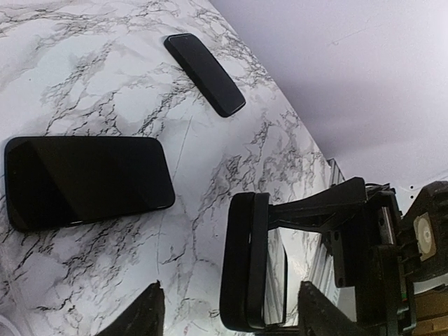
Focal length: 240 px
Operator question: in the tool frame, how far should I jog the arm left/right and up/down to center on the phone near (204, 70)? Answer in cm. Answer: 3.6 centimetres to the left; 8.9 centimetres up
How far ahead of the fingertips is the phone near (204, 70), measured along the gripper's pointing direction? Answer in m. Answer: roughly 0.292 metres
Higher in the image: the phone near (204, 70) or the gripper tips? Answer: the phone near (204, 70)
